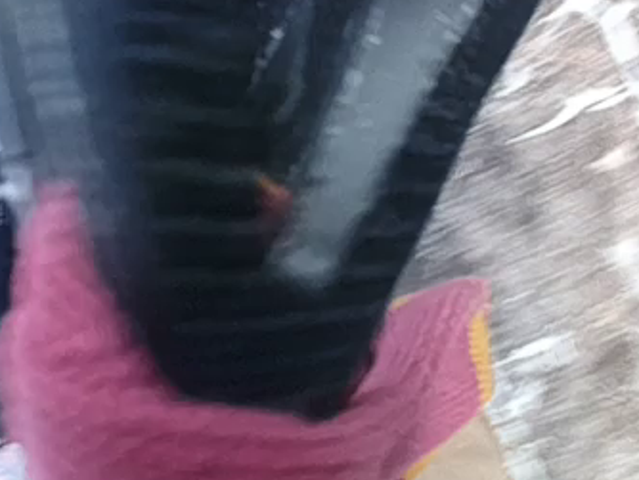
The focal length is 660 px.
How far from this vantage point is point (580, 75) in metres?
0.37

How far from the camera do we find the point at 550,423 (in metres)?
0.35

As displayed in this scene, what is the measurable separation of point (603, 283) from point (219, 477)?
340 mm

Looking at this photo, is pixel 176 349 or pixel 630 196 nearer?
pixel 176 349

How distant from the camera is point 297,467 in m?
0.05

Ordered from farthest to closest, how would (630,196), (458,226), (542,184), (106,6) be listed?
(458,226) > (542,184) > (630,196) > (106,6)

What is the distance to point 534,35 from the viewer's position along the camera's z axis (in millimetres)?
385

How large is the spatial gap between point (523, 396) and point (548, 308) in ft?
0.17

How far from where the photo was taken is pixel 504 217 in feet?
1.26

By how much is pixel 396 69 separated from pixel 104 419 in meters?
0.03

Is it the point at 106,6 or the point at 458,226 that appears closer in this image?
the point at 106,6

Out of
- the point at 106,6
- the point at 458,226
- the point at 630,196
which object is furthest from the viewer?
the point at 458,226

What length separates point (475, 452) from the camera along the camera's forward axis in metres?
0.37

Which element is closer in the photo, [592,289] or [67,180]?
[67,180]

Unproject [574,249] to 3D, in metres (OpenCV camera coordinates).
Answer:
(0.146, 0.007, 0.358)

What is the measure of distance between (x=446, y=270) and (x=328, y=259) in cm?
36.2

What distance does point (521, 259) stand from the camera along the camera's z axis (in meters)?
0.38

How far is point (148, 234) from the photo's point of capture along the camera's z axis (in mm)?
40

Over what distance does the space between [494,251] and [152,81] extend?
1.211 feet

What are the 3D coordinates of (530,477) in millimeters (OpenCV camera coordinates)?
(125, 136, 353)

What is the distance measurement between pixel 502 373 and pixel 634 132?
157 millimetres

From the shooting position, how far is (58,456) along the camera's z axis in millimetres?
46

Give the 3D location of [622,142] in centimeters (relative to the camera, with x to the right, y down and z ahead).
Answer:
(17.5, -5.2, 34.8)
